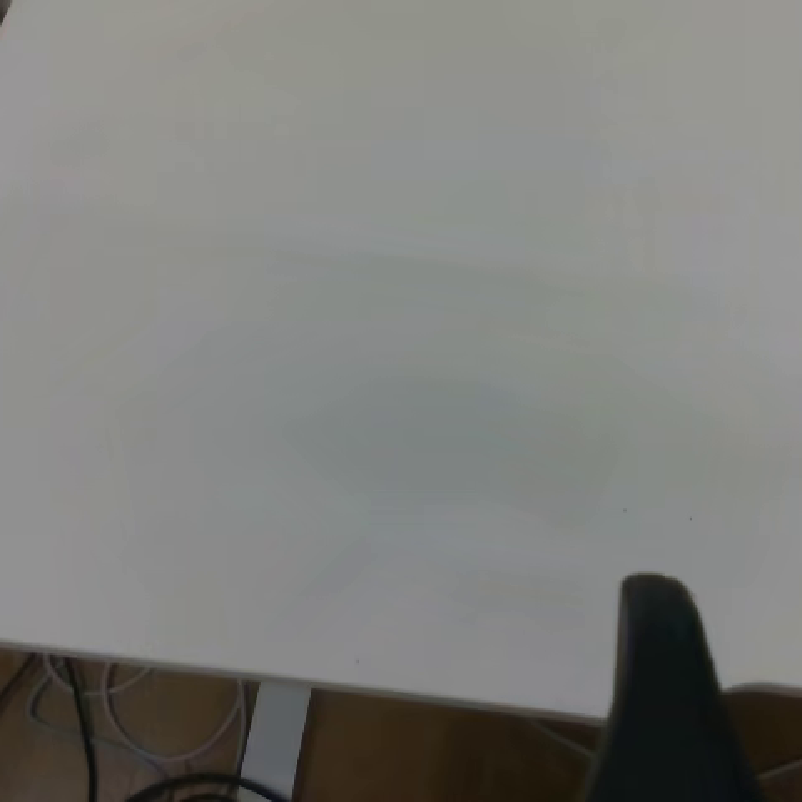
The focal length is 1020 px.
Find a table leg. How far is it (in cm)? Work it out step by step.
Pixel: (278, 736)
Opposite edges: (249, 733), (300, 742)
Apparent size = sqrt((300 - 249)**2 + (742 - 733)**2) = 52 px
Actual size ~ 6.4 cm
Depth = focal length * actual size / apparent size = 1020 * 6.4 / 52 = 125.5 cm
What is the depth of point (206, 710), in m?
1.33
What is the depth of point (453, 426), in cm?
49.7
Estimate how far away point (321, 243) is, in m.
0.54
